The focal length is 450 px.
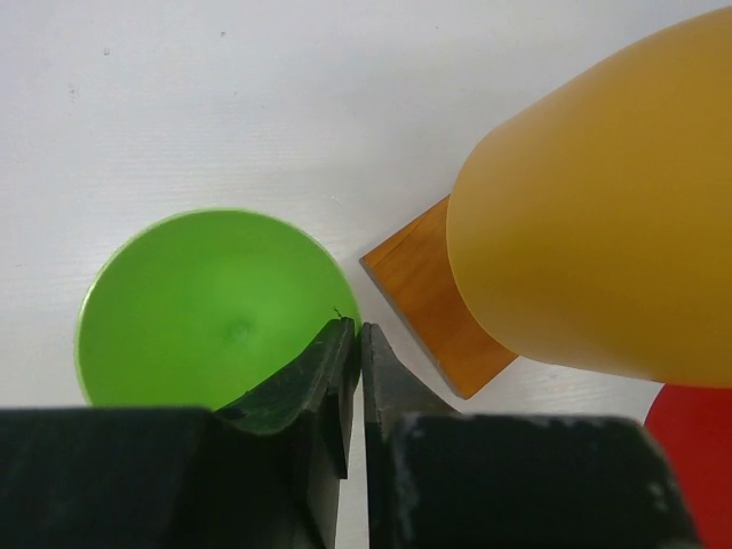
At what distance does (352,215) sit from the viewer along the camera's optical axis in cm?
32.0

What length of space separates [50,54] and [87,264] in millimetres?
139

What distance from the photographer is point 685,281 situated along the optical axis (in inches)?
2.92

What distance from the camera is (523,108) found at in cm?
35.2

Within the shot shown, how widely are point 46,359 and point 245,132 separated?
0.633ft

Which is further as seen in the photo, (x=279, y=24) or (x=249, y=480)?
(x=279, y=24)

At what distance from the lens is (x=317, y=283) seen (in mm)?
169

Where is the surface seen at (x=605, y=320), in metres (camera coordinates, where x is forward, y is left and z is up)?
(0.093, -0.049, -0.009)

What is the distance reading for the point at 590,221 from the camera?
0.278 ft

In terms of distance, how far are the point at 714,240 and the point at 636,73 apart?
3.3cm

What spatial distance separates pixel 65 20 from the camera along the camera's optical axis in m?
0.290

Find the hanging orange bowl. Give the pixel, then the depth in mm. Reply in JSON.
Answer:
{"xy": [606, 219], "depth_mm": 82}

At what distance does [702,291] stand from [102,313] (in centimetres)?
16.2

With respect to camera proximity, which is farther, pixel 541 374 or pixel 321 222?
pixel 541 374

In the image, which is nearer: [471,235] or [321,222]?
[471,235]

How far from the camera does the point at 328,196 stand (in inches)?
12.48

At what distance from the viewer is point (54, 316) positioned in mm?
277

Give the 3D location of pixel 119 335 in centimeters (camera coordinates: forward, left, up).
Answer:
(15.2, 8.6, -1.9)
